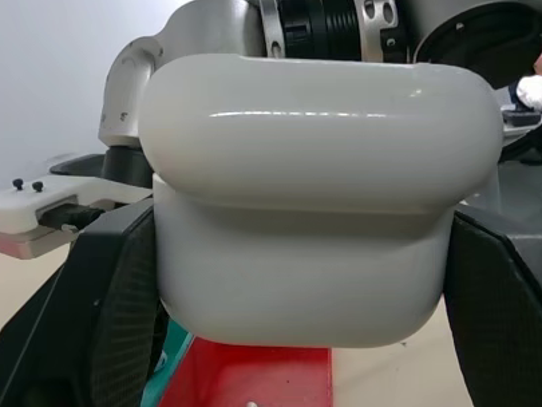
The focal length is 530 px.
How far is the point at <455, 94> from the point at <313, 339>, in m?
0.045 metres
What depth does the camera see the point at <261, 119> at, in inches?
2.8 inches
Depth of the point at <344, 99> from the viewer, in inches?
2.9 inches
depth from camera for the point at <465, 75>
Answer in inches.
3.1 inches
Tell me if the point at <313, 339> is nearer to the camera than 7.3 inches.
yes
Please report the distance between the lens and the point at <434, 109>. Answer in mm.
74 millimetres
